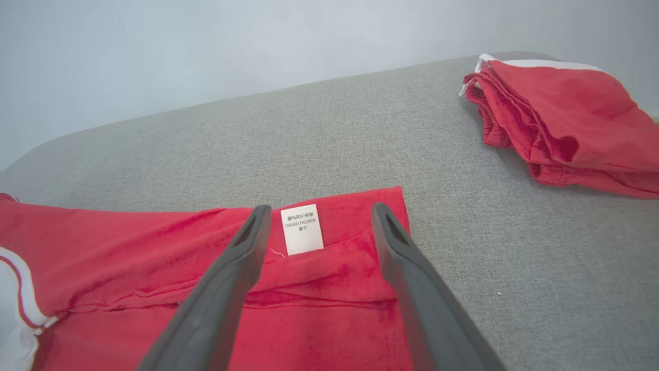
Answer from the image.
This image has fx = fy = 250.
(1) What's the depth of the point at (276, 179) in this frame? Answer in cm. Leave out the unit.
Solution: 25.3
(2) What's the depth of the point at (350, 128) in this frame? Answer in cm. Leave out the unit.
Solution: 28.8
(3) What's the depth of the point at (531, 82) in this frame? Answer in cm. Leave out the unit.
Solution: 22.6
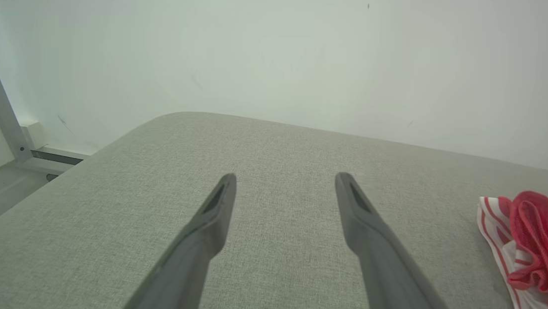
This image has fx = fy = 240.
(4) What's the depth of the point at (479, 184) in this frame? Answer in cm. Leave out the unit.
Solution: 35.0
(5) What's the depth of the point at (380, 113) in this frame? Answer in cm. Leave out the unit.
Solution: 63.9
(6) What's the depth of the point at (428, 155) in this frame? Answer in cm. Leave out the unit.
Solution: 43.1
